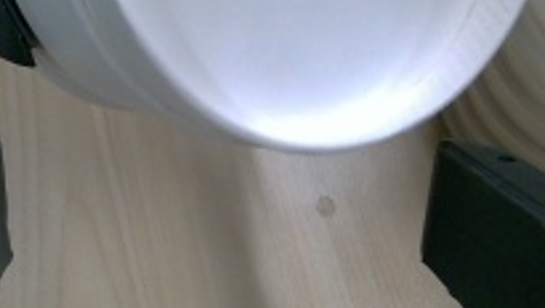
1. Identify the one closer to the camera: point (365, 134) or point (120, 136).
Point (365, 134)
2. Let me know the depth of point (219, 33). Round it. Write numbers in words.
Six centimetres
3. What's the distance from my viewpoint to point (120, 197)? Round it. Write numbers in words.
Eighteen centimetres
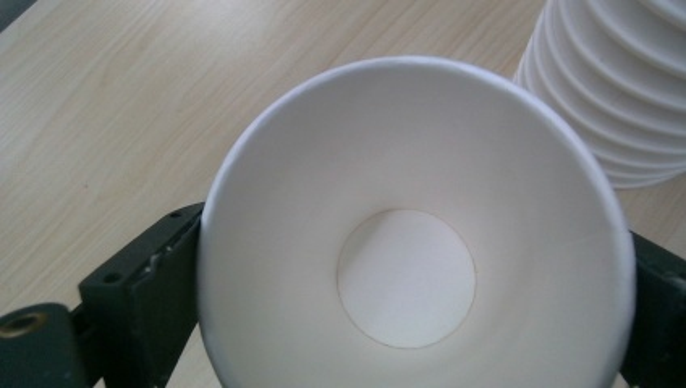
4. Let me know the depth of point (510, 128). Round it. Write numbers in words.
Eight centimetres
5. What's the distance from my viewpoint to point (28, 84)? Round it. Write numbers in words.
Twenty-four centimetres
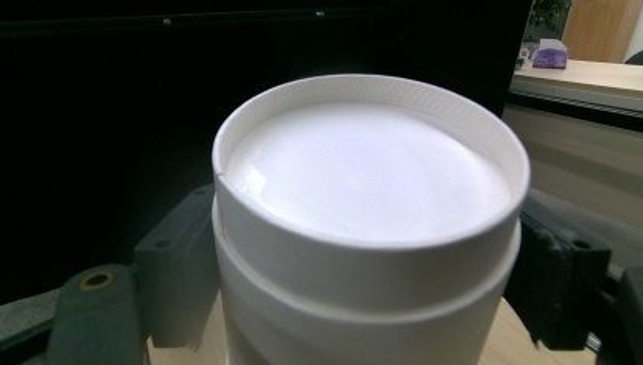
6. Let me know the depth of point (156, 17). Round it. Write numbers in words.
One hundred one centimetres
7. What's the distance from my viewpoint to point (544, 31)? Round it. Write numbers in words.
Four hundred five centimetres
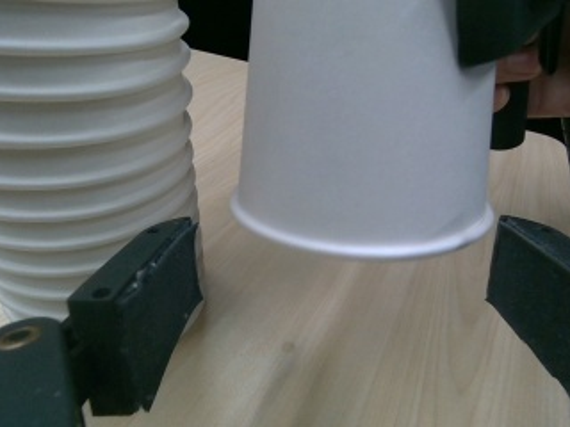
8. Let me know the depth of point (104, 353). Round it. Write numbers in words.
Seven centimetres
9. What's the distance from my viewpoint to point (369, 127)? Round it. Write numbers in words.
Nine centimetres
